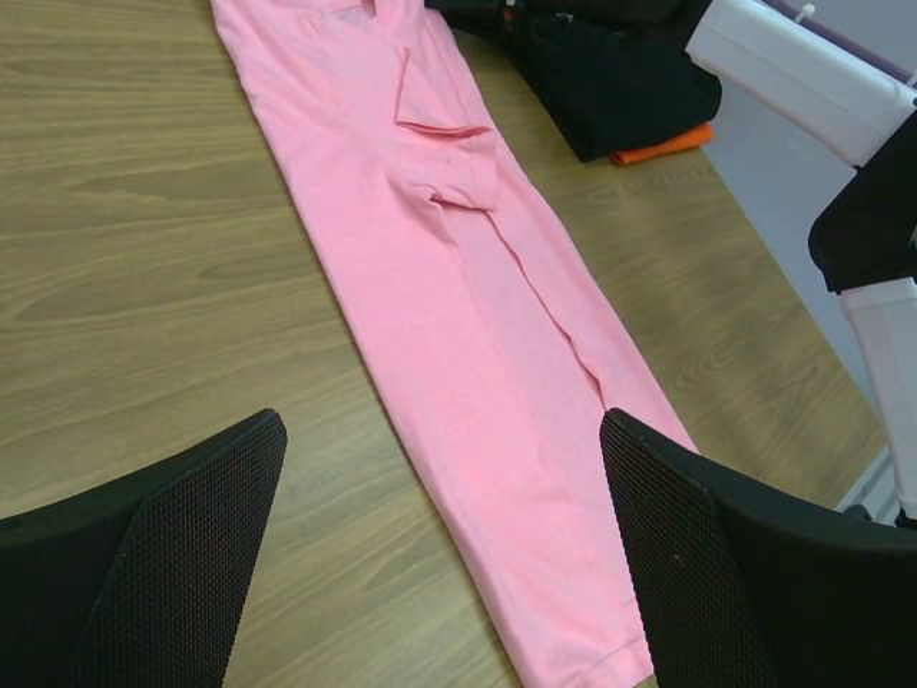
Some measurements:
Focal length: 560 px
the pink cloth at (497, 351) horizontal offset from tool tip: 3.4 cm right
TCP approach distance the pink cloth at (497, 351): 19.5 cm
